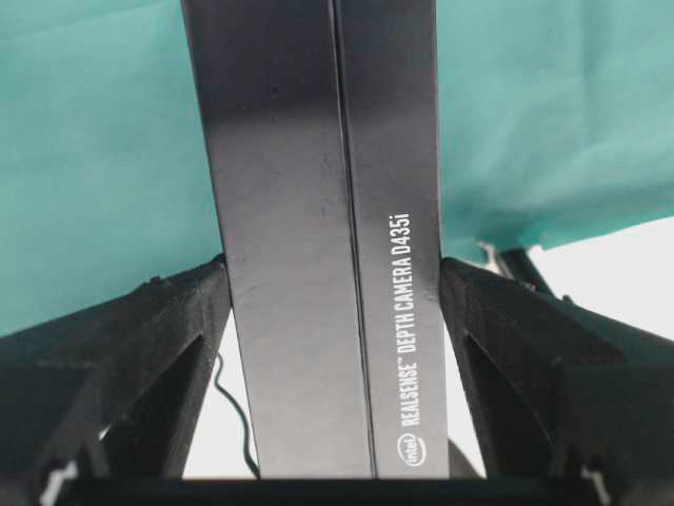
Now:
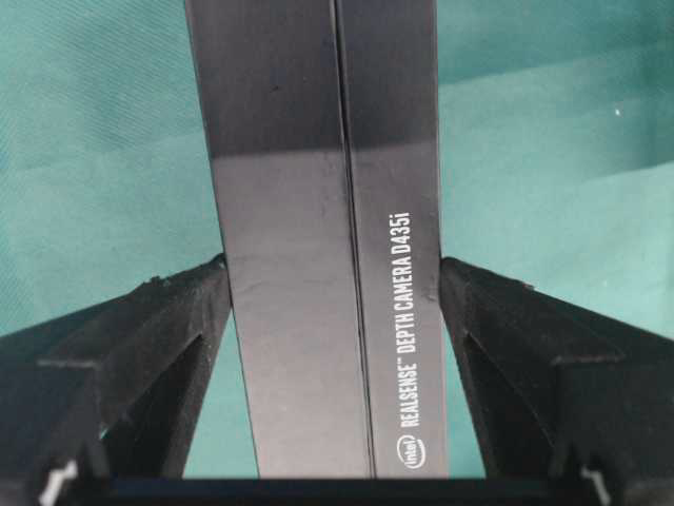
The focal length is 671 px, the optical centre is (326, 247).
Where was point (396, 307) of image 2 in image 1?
moved
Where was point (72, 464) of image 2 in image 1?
on the gripper
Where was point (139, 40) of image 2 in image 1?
out of view
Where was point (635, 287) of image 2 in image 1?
[554, 71]
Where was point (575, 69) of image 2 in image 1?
out of view
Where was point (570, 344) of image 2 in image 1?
on the gripper
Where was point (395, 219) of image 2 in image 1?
moved
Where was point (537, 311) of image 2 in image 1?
on the gripper
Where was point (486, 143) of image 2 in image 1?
out of view
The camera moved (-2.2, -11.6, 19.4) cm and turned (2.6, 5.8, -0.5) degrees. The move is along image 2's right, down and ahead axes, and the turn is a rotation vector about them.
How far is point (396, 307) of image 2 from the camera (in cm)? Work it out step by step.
Same point in image 1: it moved, so can't triangulate
Depth by eye ≈ 16.0 cm
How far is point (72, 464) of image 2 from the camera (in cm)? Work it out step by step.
Same point in image 1: it moves with the camera, so can't triangulate
Depth by eye ≈ 9.0 cm
